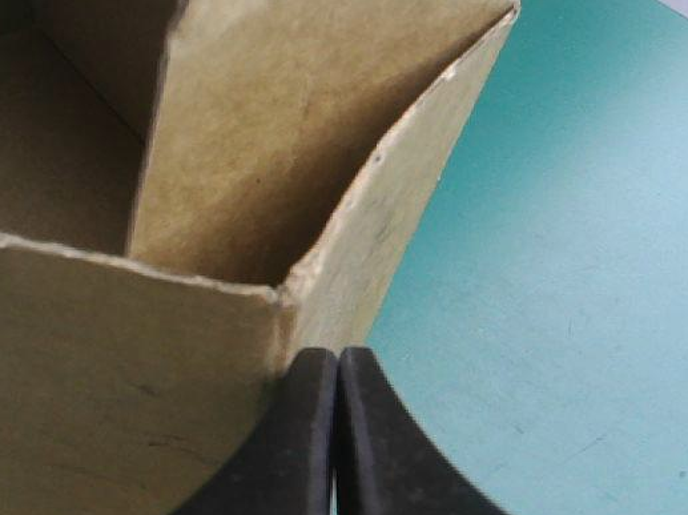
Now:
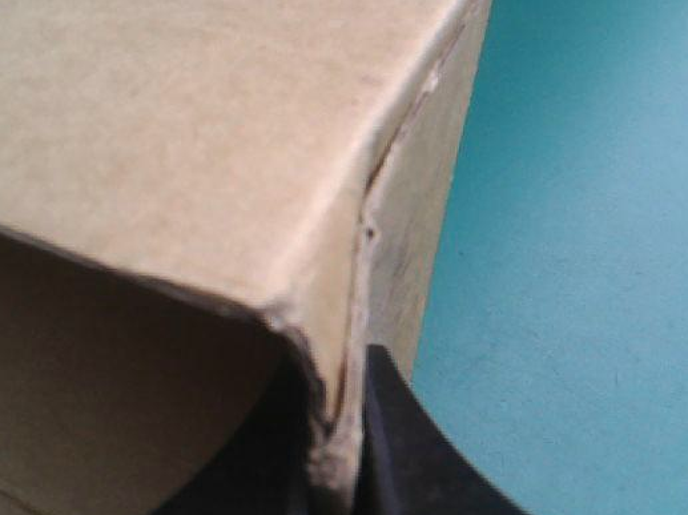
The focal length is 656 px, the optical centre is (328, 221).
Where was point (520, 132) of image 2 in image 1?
[517, 135]
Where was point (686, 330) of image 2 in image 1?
[627, 306]
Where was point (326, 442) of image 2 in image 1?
moved
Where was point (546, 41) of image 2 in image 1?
[546, 72]
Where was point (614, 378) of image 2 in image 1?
[568, 328]
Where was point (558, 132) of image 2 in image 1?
[547, 142]
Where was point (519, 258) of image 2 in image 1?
[505, 228]
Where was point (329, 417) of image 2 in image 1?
moved
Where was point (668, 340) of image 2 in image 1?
[613, 309]
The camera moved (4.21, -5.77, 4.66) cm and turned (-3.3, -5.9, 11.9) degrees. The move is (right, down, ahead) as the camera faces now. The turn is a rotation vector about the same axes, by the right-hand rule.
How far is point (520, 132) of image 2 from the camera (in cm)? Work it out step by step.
Same point in image 1: (517, 135)
Lens distortion: small
With the camera's turn undone = (517, 135) rotated by (3.3, 5.9, -11.9) degrees = (568, 47)
Disparity in y = 47 - 132 = -85 px
Pixels from centre = 47 - 221 = -174 px
Depth = (focal length * move down - pixels from centre * move ahead) / disparity = (656 * (-5.77) - (-174) * 4.66) / (-85) = (-3785.12 - (-810.84)) / (-85) = -2974.28 / (-85) = 35.0 cm
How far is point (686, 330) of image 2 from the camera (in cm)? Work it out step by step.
Same point in image 1: (627, 306)
Lens distortion: small
With the camera's turn undone = (627, 306) rotated by (3.3, 5.9, -11.9) degrees = (719, 198)
Disparity in y = 198 - 330 = -132 px
Pixels from centre = 198 - 221 = -23 px
Depth = (focal length * move down - pixels from centre * move ahead) / disparity = (656 * (-5.77) - (-23) * 4.66) / (-132) = (-3785.12 - (-107.18)) / (-132) = -3677.94 / (-132) = 27.9 cm
